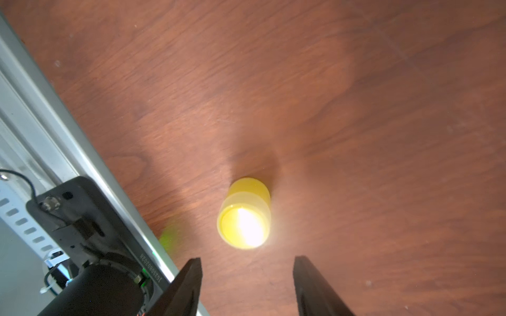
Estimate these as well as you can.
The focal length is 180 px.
Getting the TCP in line with the yellow can seen at (244, 216) takes 0.3 centimeters left and 1.3 centimeters up.
Along where the gripper points, the separation between its tips and the yellow can seen at (244, 216) is 1.7 centimeters.
